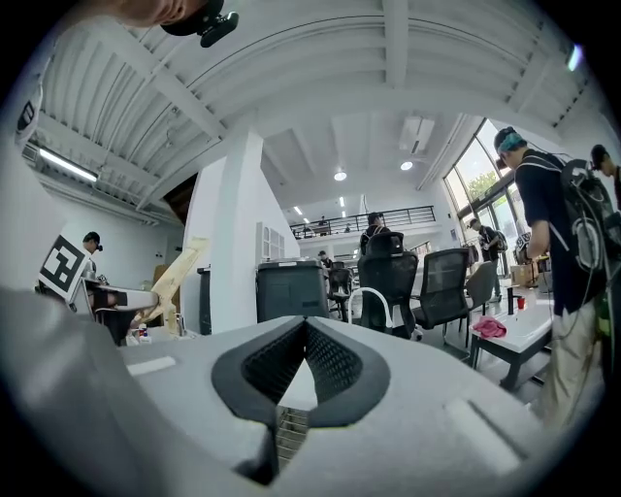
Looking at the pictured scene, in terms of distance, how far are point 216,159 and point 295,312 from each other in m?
1.899

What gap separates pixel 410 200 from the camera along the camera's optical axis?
5272 mm

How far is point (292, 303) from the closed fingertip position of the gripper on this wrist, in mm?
981

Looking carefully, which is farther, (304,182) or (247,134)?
(304,182)

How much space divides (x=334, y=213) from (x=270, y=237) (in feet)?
14.359

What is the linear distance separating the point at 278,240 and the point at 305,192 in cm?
384.9

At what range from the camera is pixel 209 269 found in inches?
45.94

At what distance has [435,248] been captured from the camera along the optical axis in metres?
4.895

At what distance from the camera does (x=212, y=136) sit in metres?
1.203

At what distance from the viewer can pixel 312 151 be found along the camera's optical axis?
4759 millimetres

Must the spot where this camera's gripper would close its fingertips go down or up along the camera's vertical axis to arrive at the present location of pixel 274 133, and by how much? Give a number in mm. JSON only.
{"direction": "up", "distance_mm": 1198}

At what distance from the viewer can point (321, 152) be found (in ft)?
15.750

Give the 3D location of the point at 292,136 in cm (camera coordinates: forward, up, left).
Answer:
(414.3, 359.1, 53.2)

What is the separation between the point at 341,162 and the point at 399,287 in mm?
5535

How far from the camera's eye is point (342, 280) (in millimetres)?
3107

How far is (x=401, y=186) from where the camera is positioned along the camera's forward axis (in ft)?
17.787

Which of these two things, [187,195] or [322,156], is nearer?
[187,195]

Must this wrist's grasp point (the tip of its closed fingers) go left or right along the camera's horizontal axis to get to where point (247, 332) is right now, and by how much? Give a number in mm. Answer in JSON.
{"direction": "left", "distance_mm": 31}

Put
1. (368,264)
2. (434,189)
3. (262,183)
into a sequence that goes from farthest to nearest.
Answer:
(434,189)
(262,183)
(368,264)

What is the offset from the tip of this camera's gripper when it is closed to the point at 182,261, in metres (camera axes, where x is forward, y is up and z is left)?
(0.128, 0.021, 0.240)

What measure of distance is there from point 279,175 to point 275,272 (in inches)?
228.86

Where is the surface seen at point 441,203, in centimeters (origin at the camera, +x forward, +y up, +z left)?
(441.8, 163.9, -514.0)

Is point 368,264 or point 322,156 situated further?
point 322,156

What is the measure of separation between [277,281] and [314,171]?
226.34 inches

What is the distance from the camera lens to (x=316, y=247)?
5948mm

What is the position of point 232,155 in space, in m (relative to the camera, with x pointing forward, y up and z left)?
(1.041, 0.759, 0.645)

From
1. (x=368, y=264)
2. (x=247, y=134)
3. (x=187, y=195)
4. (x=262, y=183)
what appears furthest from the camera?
(x=262, y=183)
